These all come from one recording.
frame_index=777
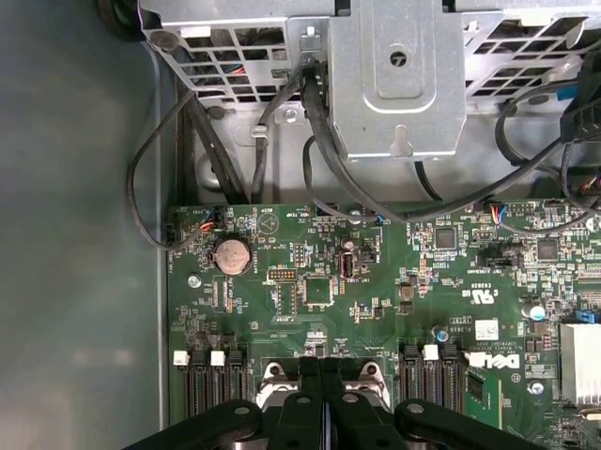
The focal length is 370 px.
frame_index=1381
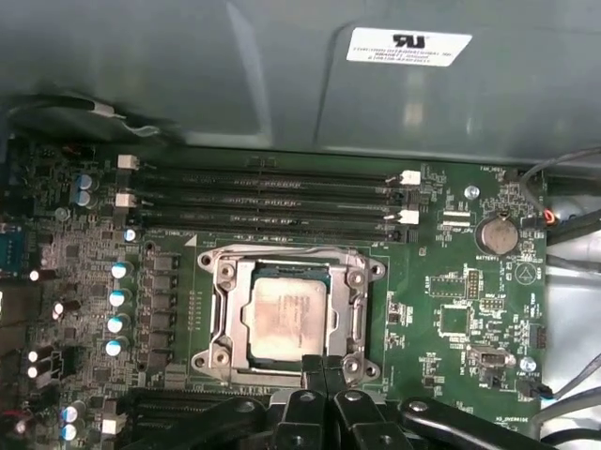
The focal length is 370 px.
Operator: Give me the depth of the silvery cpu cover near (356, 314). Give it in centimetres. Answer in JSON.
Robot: {"result_cm": 19.8}
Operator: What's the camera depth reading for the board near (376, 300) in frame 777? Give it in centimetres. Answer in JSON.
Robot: {"result_cm": 21.5}
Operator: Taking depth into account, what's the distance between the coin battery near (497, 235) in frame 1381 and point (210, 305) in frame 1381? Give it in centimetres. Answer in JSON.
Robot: {"result_cm": 16.2}
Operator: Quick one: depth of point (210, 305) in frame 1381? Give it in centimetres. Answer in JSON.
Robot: {"result_cm": 20.4}
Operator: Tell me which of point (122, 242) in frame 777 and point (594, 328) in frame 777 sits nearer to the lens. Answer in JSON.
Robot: {"result": "point (122, 242) in frame 777"}
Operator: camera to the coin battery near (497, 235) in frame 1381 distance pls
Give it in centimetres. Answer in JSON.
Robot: {"result_cm": 20.3}
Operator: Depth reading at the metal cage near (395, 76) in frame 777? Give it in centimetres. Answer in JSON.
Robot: {"result_cm": 13.5}
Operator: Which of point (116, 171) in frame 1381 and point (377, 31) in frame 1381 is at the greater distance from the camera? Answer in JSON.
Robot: {"result": "point (116, 171) in frame 1381"}
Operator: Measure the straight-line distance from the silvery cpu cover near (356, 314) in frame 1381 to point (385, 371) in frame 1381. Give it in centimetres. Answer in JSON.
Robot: {"result_cm": 3.8}
